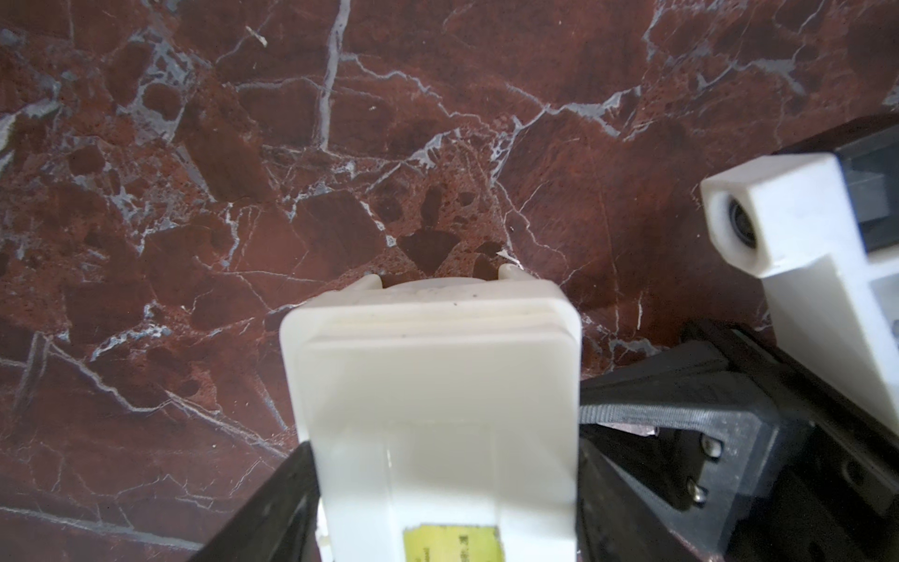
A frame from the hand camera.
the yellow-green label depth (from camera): 8 cm
